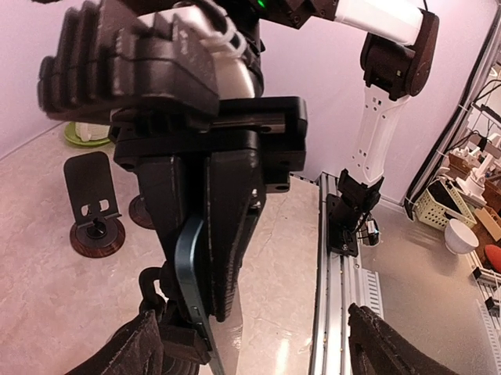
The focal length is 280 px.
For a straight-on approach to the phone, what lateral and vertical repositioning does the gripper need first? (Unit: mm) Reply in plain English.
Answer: 17 mm to the left and 45 mm down should do it.
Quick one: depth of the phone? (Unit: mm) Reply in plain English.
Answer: Roughly 135 mm from the viewpoint.
